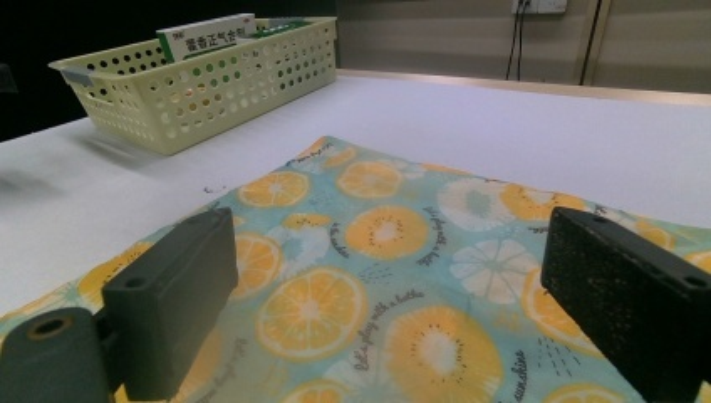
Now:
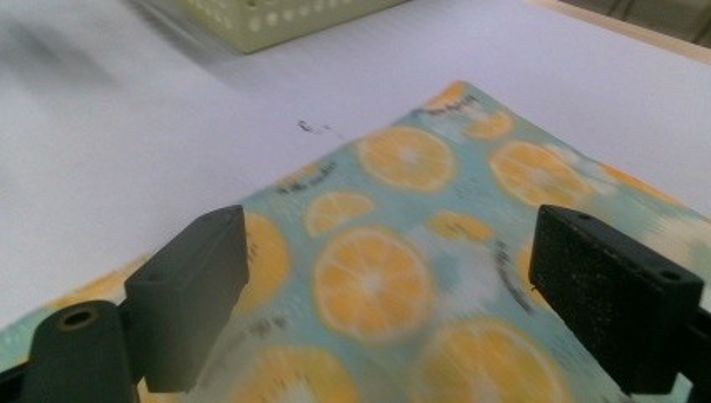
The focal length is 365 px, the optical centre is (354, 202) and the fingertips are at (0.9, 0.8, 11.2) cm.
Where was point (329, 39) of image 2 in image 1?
[235, 133]
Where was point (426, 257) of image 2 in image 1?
[279, 243]
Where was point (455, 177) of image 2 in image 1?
[309, 193]
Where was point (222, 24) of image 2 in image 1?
[148, 139]
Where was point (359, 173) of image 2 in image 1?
[236, 205]
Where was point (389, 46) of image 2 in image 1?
[280, 128]
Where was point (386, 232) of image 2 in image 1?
[252, 234]
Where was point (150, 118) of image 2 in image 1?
[89, 210]
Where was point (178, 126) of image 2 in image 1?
[110, 210]
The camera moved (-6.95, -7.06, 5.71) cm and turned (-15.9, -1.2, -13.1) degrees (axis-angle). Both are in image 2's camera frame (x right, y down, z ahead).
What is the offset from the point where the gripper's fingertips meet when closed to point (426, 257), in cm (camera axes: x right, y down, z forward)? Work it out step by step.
Same point in image 1: (279, 243)
Lens distortion: small
Without the rotation = (279, 243) rotated by (15.9, 1.2, 13.1) degrees = (290, 124)
Parallax in x = 290 - 426 = -136 px
Pixels from centre = 290 - 354 = -64 px
Depth = (focal length · move right - pixels from centre · move ahead) / parallax = (365 · (-6.95) - (-64) · 5.71) / (-136) = (-2536.75 - (-365.44)) / (-136) = -2171.31 / (-136) = 16.0 cm
Right of the camera = (x - centre x) · depth / focal length = (426 - 354) · 16.0 / 365 = 3.2 cm
Down from the camera = (y - centre y) · depth / focal length = (257 - 202) · 16.0 / 365 = 2.4 cm
From the fingertips = (right, down, depth) - fingertips = (3.2, 2.4, 16.0) - (0.9, 0.8, 11.2) = (2.3, 1.6, 4.8) cm
Between the fingers? no
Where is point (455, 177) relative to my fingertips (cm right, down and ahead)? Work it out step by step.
Same point in image 1: (309, 193)
Lens distortion: small
Without the rotation = (309, 193) rotated by (15.9, 1.2, 13.1) degrees = (330, 79)
Parallax in x = 330 - 455 = -125 px
Pixels from centre = 330 - 354 = -24 px
Depth = (focal length · move right - pixels from centre · move ahead) / parallax = (365 · (-6.95) - (-24) · 5.71) / (-125) = (-2536.75 - (-137.04)) / (-125) = -2399.71 / (-125) = 19.2 cm
Right of the camera = (x - centre x) · depth / focal length = (455 - 354) · 19.2 / 365 = 5.3 cm
Down from the camera = (y - centre y) · depth / focal length = (177 - 202) · 19.2 / 365 = -1.3 cm
From the fingertips = (right, down, depth) - fingertips = (5.3, -1.3, 19.2) - (0.9, 0.8, 11.2) = (4.4, -2.1, 8.0) cm
Between the fingers? no
